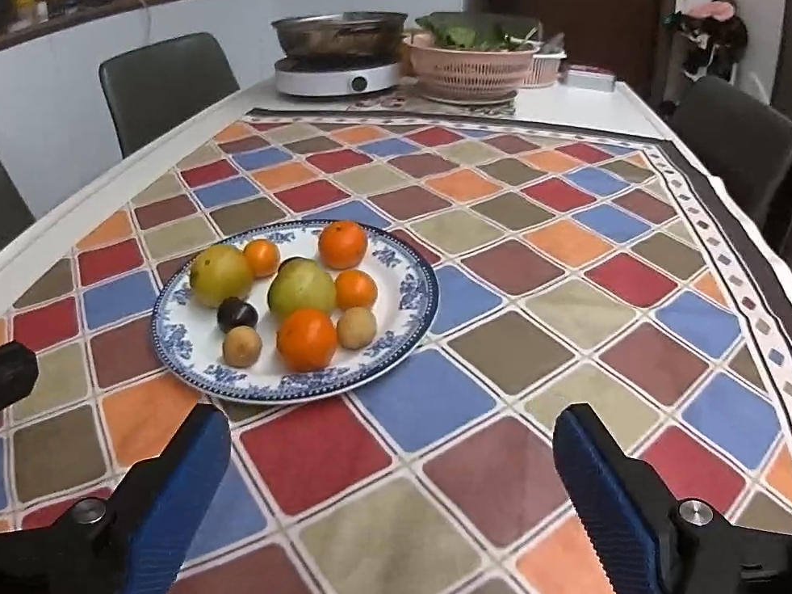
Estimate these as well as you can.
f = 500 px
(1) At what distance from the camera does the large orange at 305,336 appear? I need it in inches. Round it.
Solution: 12 inches
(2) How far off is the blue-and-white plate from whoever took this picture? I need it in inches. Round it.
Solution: 14 inches
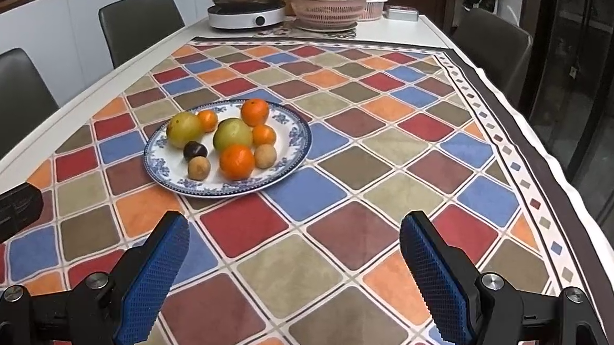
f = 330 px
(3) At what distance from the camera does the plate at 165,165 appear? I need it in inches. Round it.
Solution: 15 inches
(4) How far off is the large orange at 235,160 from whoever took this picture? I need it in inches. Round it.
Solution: 14 inches
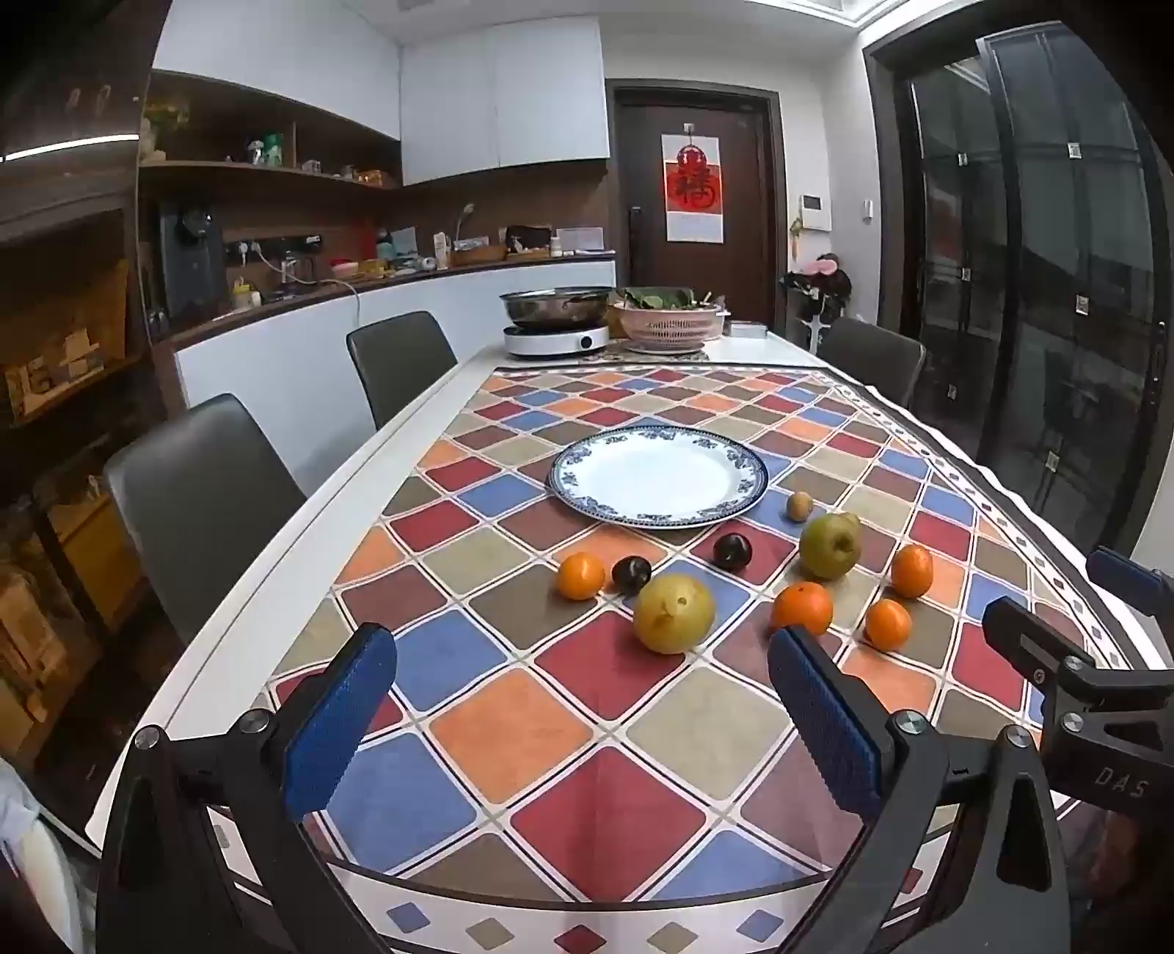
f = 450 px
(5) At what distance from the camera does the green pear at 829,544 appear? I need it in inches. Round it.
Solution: 11 inches
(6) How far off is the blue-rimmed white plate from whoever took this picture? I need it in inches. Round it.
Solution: 18 inches
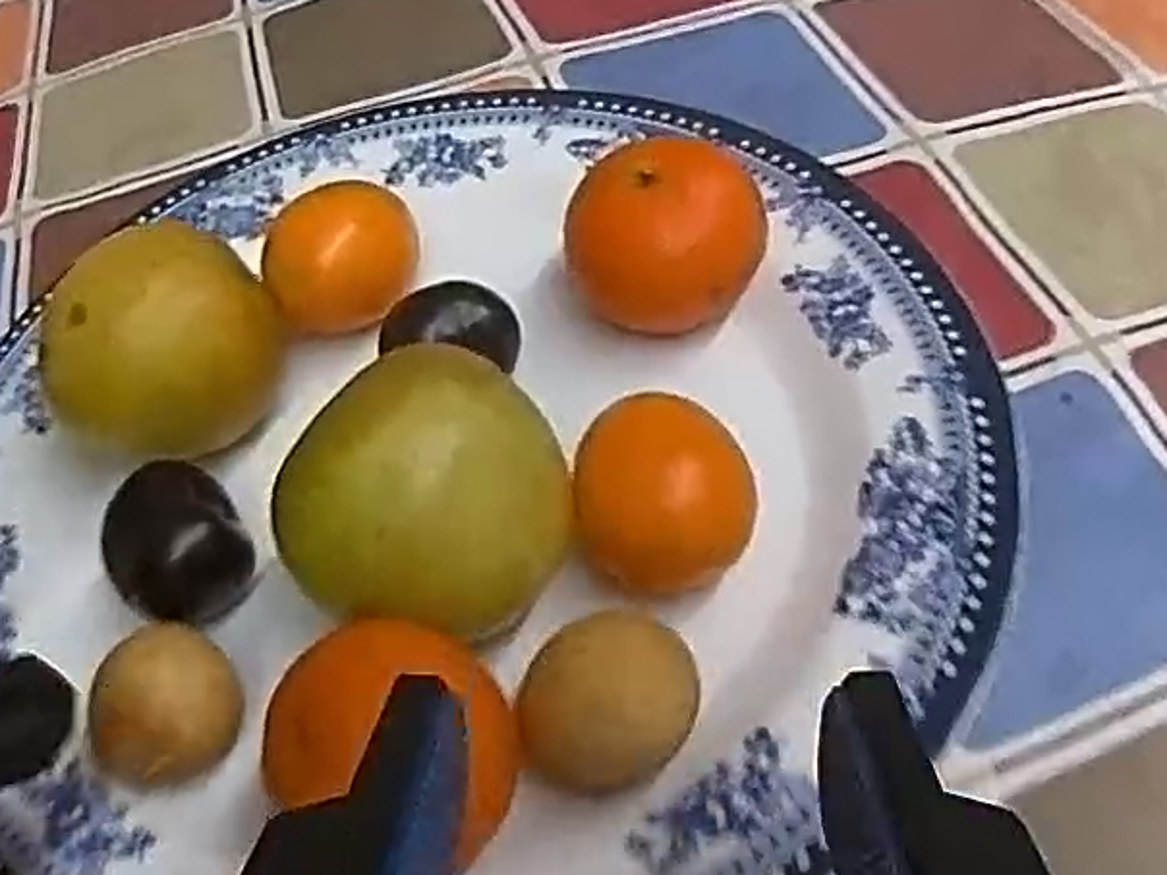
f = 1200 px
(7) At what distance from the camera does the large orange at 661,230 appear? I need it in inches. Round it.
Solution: 9 inches
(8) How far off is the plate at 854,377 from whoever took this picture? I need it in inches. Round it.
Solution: 9 inches
